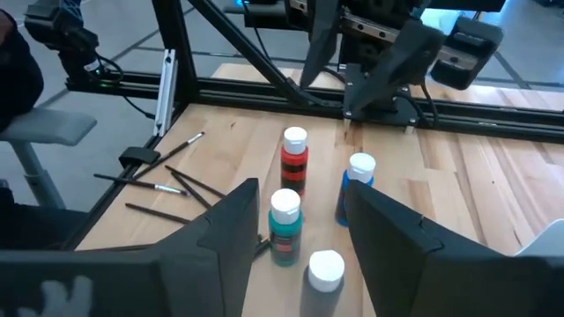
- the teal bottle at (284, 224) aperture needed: 3 cm
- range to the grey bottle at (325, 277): 21 cm
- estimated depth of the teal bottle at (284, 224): 27 cm
